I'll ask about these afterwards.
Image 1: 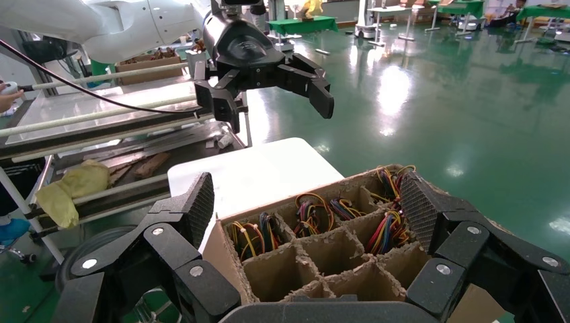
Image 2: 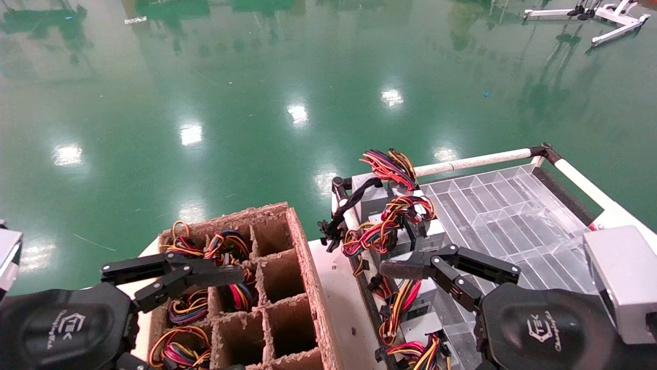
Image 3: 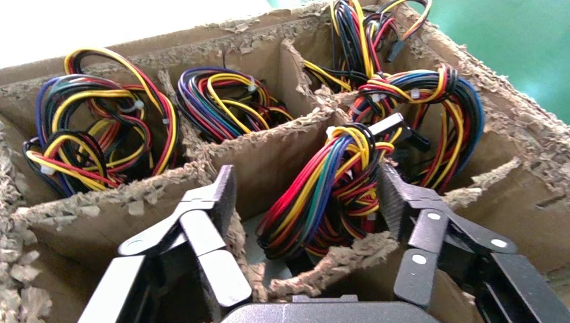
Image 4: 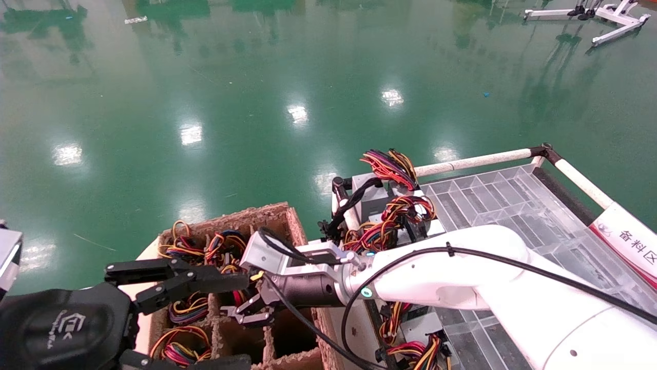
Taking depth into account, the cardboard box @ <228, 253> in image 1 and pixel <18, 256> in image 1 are 1912 millimeters apart.
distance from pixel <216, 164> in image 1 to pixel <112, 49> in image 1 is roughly 660 millimeters
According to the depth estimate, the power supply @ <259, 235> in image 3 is 174 millimeters from the camera.
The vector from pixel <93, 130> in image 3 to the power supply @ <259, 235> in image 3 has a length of 123 millimeters.
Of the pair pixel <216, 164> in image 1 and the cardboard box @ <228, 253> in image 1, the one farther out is pixel <216, 164> in image 1.
